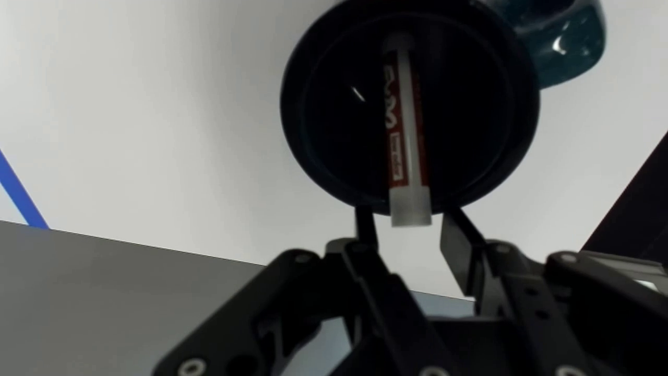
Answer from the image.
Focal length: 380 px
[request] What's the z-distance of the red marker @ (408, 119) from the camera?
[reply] Around 0.171 m.
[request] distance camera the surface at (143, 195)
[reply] Around 0.341 m.
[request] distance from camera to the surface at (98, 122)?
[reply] Around 0.295 m.
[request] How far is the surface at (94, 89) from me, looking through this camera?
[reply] Around 0.277 m.
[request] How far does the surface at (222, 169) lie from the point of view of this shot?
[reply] Around 0.307 m.
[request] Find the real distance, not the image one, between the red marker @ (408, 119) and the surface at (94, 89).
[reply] Around 0.237 m.
